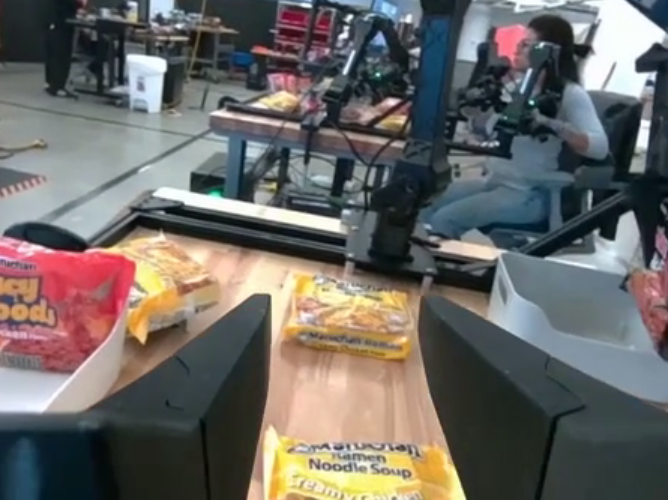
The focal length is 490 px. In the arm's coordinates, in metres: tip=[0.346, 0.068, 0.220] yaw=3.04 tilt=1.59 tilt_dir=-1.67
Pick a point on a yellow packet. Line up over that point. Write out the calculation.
Yellow packet: pixel (365, 467)
Spot straight below the gripper: below the picture
Gap right in the picture ≈ 0.053 m
Gap up in the picture ≈ 0.158 m
Picture right, in the arm's axes = (cos(yaw), sin(yaw)) = (cos(3.04), sin(3.04)) = (-0.995, 0.101)
Picture up, in the arm's axes = (-sin(yaw), cos(yaw)) = (-0.101, -0.995)
Move = gap right × picture right + gap up × picture up = 0.053 × (-0.995, 0.101) + 0.158 × (-0.101, -0.995) = (-0.069, -0.152) m
Goal = tip + move = (0.346, 0.068) + (-0.069, -0.152) = (0.277, -0.084) m
Distance to move = √((-0.069)² + (-0.152)²) = 0.167 m
Lined up before moving (within 0.02 m)? 0.167 ≥ 0.02, so no
